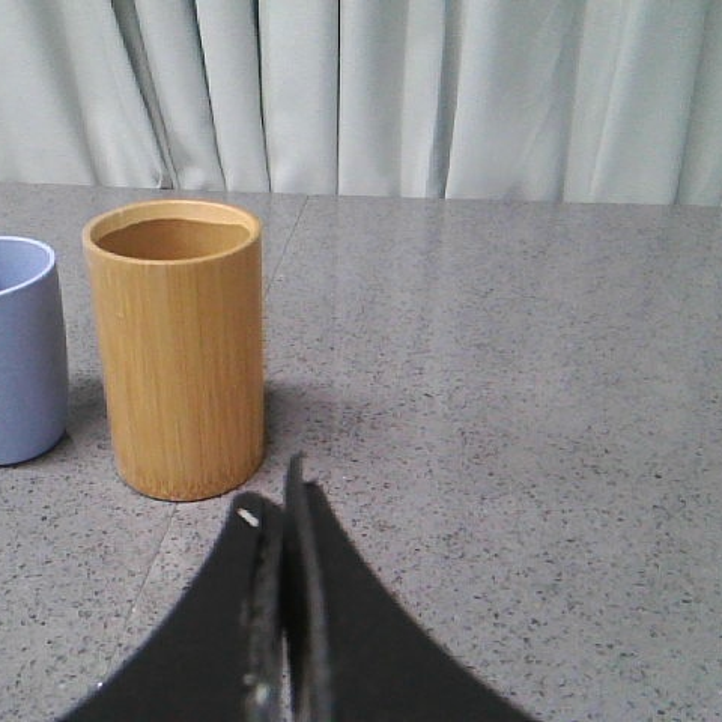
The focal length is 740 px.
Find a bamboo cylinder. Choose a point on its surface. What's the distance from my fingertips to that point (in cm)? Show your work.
Where the fingertips would meet: pixel (284, 547), depth ~ 11.7 cm
Bamboo cylinder: pixel (172, 263), depth ~ 30.9 cm
Forward = object depth - fingertip depth = 30.9 - 11.7 = 19.2 cm
Right of the fingertips ~ -4.2 cm
Down from the fingertips ~ -6.5 cm
Straight-line distance = sqrt(forward**2 + right**2 + down**2) = sqrt(19.2**2 + (-4.2)**2 + (-6.5)**2) = 20.7 cm
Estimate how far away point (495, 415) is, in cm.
42.8
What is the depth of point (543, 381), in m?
0.46
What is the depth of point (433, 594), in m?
0.32
